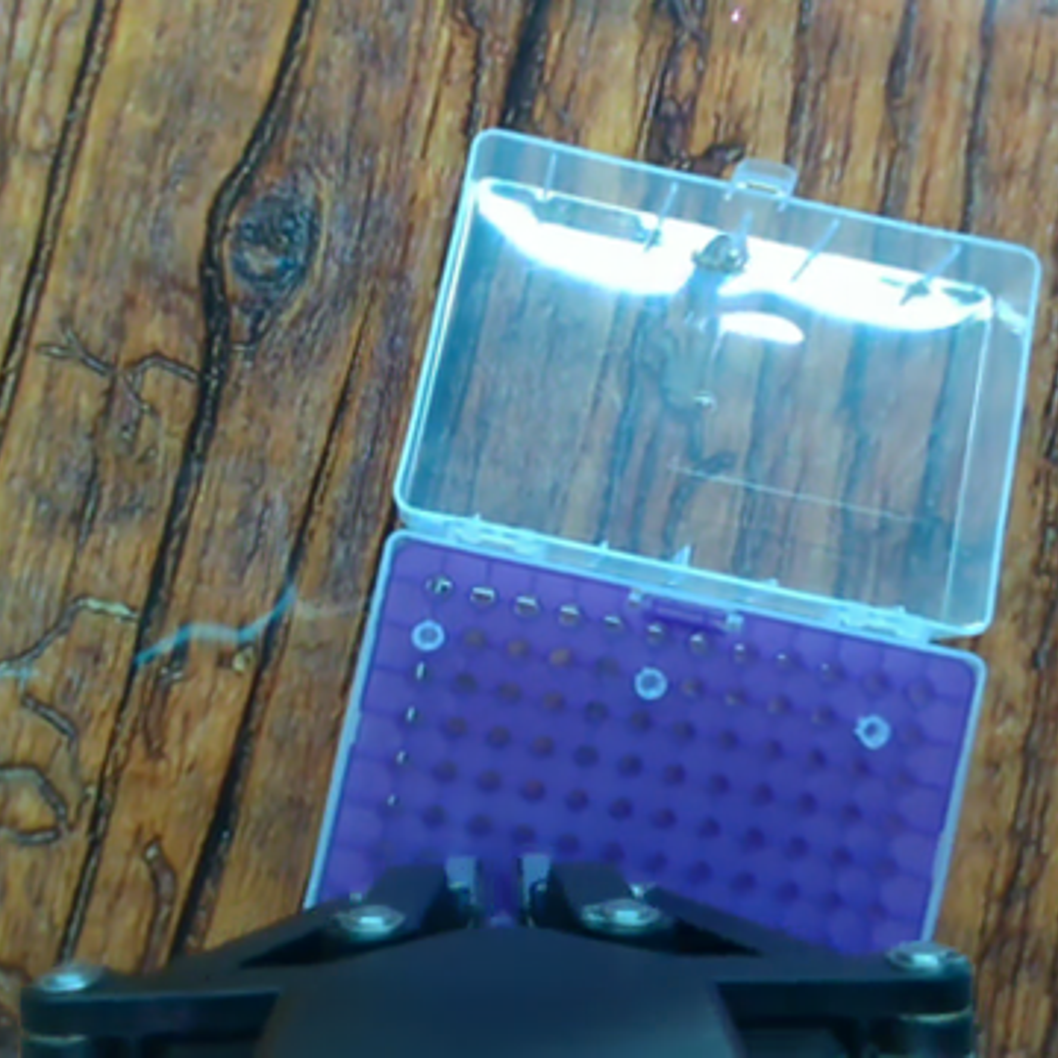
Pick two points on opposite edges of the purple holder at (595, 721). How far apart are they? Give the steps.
Physical size ≈ 12.1 cm
Edges: (350, 716), (951, 843)
Apparent size = sqrt((951 - 350)^2 + (843 - 716)^2) = 614 px
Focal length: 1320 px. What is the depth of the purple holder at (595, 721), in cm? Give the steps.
Distance from the camera = focal length * physical size / apparent size = 1320 * 12.1 / 614 = 26.0 cm
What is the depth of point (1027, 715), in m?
0.31
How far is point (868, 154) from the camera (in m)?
0.31
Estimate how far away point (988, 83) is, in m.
0.31
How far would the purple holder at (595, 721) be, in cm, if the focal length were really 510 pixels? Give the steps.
Distance from the camera = focal length * physical size / apparent size = 510 * 12.1 / 614 = 10.1 cm
